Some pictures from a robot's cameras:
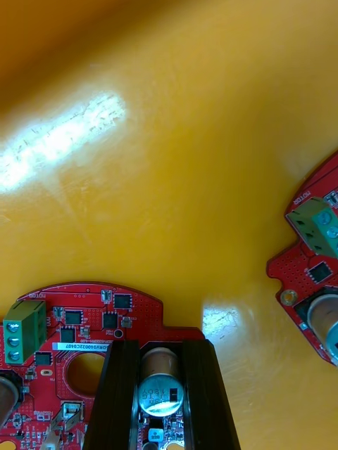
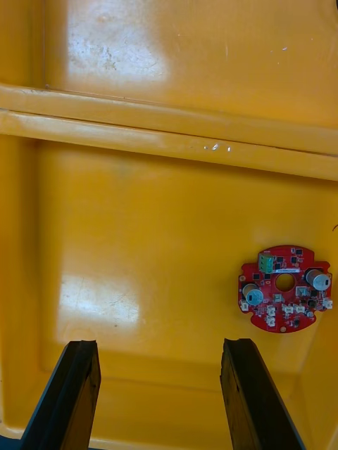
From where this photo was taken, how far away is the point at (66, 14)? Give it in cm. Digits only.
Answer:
21.5
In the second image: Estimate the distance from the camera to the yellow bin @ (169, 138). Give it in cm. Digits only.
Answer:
17.8
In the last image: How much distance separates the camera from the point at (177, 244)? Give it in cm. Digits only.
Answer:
27.0
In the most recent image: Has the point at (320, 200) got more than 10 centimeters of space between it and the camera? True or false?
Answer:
True
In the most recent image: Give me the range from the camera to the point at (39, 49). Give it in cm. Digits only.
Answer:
22.0
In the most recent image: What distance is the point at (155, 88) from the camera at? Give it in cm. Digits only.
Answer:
22.8
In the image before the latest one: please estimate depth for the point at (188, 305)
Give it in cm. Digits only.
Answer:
10.5
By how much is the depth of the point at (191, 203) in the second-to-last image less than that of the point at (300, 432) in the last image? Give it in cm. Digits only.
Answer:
20.9
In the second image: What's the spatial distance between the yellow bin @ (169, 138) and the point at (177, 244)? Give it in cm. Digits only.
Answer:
12.0
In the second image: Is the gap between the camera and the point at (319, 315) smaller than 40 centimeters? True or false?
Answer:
True
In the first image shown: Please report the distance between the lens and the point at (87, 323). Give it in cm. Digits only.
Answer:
10.2
